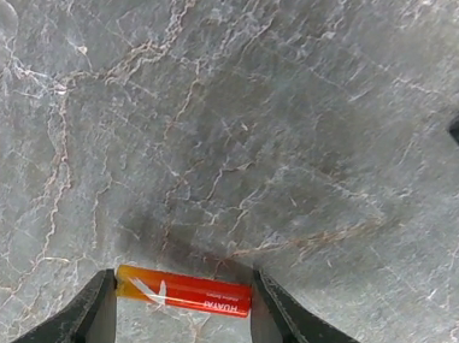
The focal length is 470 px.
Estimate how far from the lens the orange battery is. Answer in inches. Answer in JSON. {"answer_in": 6}
